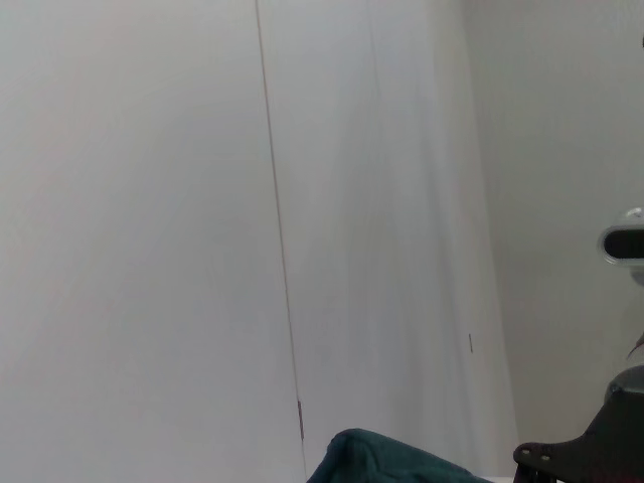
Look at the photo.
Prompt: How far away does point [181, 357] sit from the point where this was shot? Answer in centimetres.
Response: 54.7 cm.

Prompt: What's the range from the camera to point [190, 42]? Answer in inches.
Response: 24.0 in.

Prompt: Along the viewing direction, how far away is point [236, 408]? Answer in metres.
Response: 0.608 m.

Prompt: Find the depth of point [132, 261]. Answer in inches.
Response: 20.0 in.

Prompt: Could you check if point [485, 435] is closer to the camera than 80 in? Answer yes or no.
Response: Yes.

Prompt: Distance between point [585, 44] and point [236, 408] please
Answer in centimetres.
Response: 143.5 cm.

